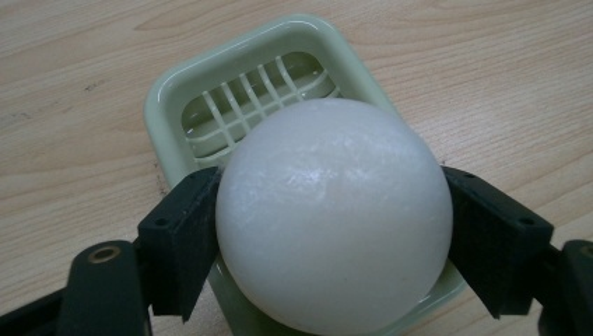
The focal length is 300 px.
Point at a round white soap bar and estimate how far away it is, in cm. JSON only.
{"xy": [334, 213], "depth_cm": 6.7}
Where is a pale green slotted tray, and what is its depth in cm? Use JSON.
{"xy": [291, 63], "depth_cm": 13.4}
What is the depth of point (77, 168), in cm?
14.1
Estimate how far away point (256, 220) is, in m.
0.070
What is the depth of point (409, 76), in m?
0.152
